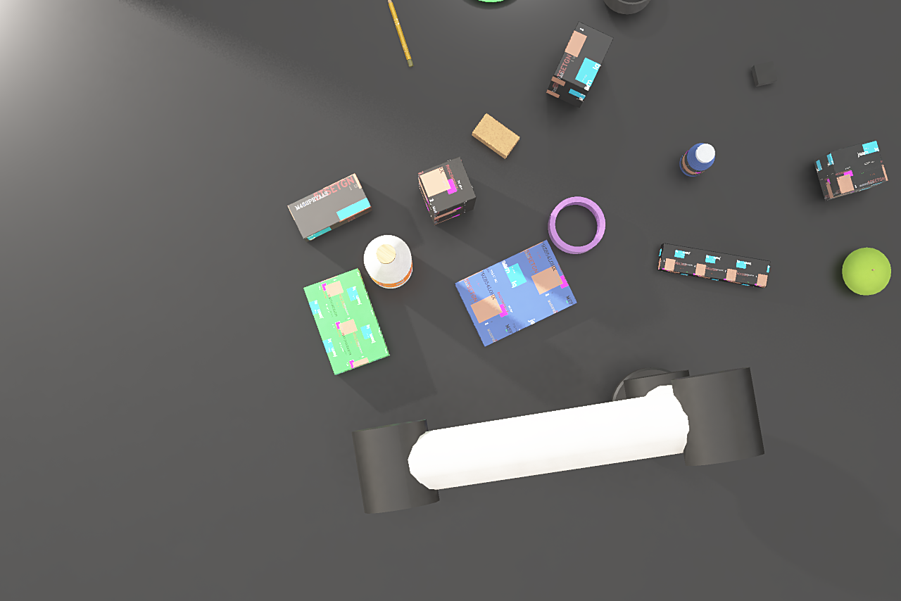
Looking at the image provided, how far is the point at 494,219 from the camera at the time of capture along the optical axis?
9.464 feet

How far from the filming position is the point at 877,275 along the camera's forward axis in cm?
281.5

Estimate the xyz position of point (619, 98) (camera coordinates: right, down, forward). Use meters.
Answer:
(0.291, -0.348, 2.897)

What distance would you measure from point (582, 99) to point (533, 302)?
351 millimetres

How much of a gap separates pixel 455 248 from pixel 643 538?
1.931 feet

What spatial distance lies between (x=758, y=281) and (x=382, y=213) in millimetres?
649

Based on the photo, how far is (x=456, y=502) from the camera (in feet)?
9.390

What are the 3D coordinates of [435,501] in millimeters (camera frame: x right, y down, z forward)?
(-21, 282, 2367)

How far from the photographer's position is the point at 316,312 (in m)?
2.812

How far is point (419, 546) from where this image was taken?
2858 millimetres

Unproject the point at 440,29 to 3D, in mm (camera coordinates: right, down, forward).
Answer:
(-16, -466, 2898)

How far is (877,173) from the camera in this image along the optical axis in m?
2.781

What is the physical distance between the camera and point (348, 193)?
9.230ft

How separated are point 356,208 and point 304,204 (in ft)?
0.286

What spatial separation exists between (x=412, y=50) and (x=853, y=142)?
77.6 cm

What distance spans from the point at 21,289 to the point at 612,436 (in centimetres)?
114.5

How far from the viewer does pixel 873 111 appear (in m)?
2.901

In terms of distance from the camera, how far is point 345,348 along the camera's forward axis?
9.218 feet
